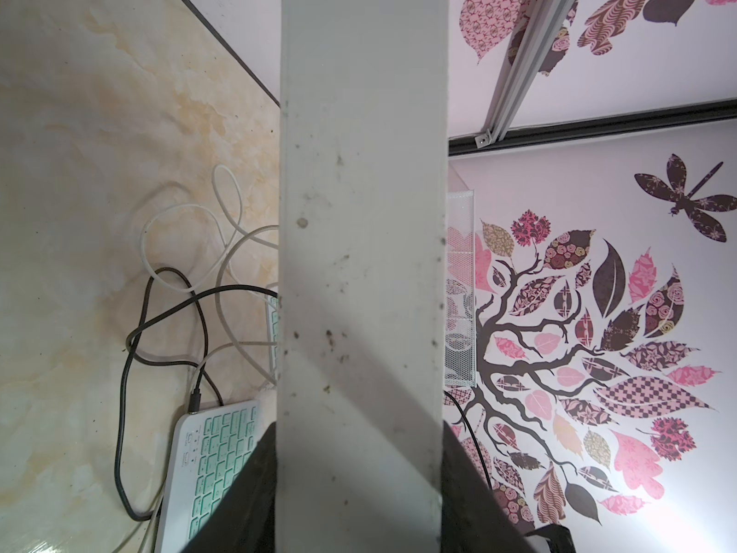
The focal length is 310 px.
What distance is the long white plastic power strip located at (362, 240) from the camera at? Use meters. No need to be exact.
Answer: Close to 0.07 meters.
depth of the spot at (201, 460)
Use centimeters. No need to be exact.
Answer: Roughly 32 centimeters from the viewpoint.
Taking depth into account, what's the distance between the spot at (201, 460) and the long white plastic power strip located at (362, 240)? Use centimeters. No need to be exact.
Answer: I'd say 35 centimeters.
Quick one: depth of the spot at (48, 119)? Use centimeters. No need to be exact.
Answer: About 19 centimeters.
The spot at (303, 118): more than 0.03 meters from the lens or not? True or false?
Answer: true
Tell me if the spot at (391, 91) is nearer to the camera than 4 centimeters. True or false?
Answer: false
